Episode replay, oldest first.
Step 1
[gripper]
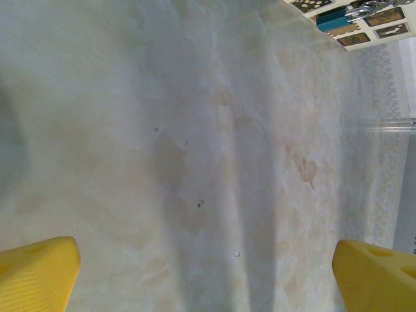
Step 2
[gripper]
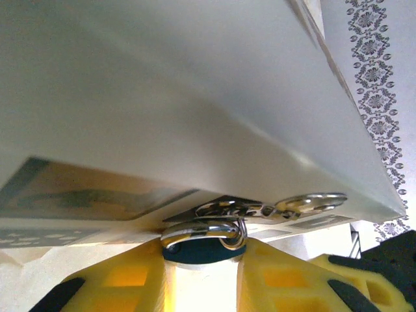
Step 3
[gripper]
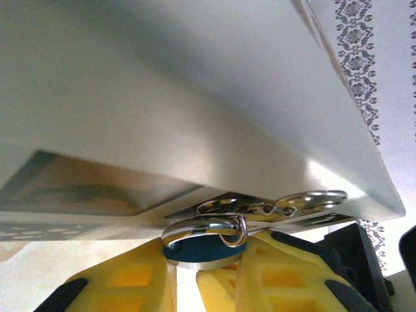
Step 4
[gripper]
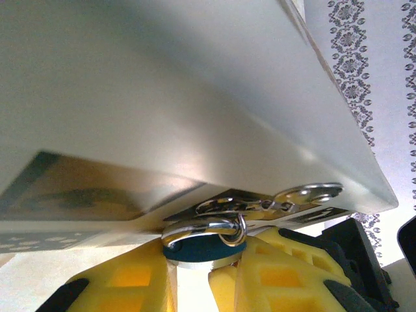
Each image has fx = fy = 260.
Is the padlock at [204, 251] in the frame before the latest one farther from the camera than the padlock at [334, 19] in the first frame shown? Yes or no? no
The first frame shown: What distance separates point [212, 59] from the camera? 0.16 meters
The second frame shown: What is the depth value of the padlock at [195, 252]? 0.08 meters
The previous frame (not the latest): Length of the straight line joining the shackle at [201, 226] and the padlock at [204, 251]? 0.01 meters
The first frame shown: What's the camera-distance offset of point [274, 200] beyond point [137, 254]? 0.09 meters
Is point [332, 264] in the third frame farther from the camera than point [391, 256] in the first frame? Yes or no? yes
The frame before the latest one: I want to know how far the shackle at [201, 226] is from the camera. 0.07 meters
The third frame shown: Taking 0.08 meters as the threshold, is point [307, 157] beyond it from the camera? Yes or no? no
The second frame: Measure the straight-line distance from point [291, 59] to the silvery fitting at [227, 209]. 0.04 meters
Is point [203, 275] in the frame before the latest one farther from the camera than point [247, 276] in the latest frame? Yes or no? yes
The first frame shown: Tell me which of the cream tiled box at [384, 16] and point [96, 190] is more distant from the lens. the cream tiled box at [384, 16]
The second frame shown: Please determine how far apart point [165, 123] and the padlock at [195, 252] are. 0.05 meters
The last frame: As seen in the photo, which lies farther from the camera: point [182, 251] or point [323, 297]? point [182, 251]
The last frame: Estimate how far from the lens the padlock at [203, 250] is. 0.08 meters
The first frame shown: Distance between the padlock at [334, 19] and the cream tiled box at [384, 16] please 0.05 meters
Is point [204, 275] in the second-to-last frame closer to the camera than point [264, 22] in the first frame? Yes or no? yes
